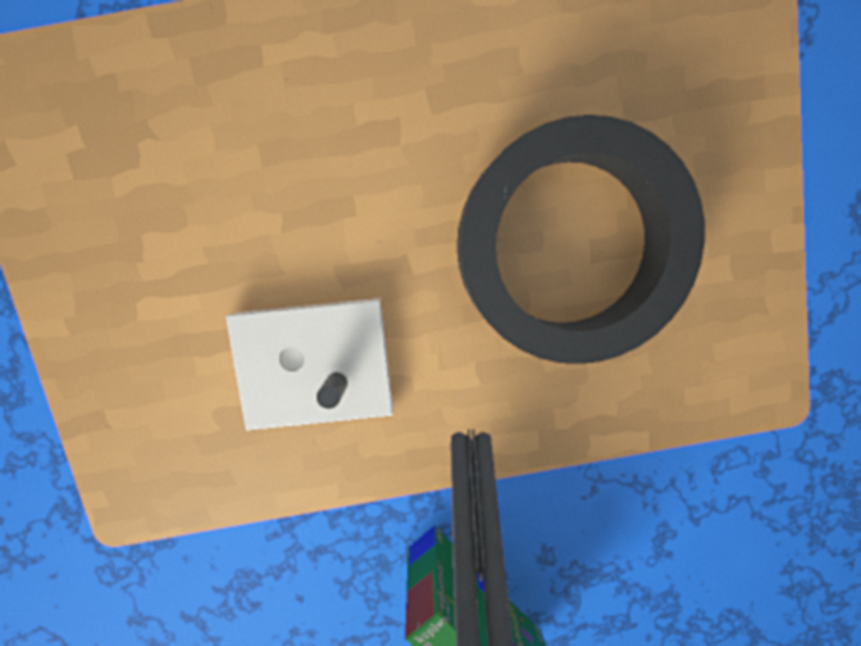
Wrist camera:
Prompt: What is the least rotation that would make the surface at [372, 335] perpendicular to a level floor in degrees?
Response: 89

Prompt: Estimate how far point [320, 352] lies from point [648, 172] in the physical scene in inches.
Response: 6.5

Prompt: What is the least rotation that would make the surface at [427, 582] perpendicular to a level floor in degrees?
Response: 0

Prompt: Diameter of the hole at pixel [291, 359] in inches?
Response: 0.5

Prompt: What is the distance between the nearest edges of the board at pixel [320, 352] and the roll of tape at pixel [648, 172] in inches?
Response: 1.6

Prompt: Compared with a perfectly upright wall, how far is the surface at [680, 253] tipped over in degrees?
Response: 90

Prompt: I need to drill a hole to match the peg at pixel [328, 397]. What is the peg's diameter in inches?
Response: 0.4

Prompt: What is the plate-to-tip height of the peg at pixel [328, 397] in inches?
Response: 0.8

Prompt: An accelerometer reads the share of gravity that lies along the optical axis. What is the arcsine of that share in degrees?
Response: 80

